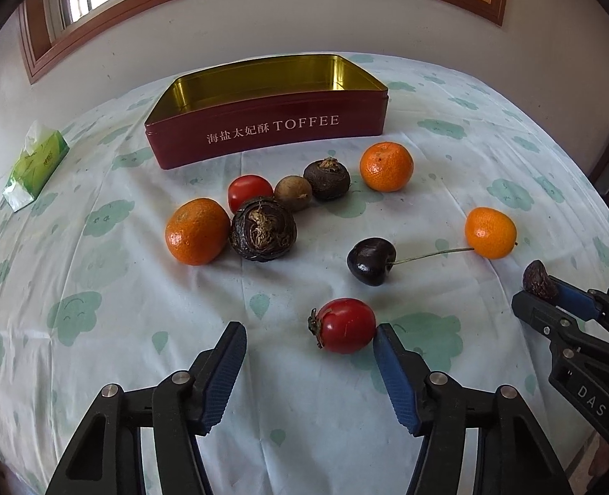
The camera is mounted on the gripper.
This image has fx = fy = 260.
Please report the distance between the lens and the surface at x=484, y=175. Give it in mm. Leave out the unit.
211

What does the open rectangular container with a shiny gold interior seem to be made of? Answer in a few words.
Thin metal

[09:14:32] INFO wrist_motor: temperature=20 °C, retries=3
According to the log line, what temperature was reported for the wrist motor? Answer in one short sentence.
The wrist motor's temperature was 20 °C.

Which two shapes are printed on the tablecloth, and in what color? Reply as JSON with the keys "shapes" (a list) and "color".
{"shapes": ["clouds", "raindrops"], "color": "green"}

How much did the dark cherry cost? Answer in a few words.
Can't tell from the photo

